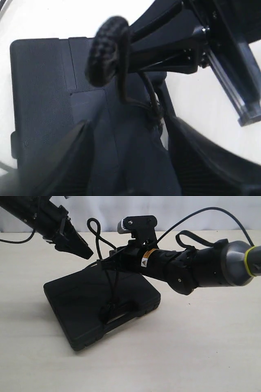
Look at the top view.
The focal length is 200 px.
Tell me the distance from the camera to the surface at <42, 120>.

234 millimetres

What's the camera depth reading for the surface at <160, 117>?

264 millimetres

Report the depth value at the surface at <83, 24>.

350 millimetres

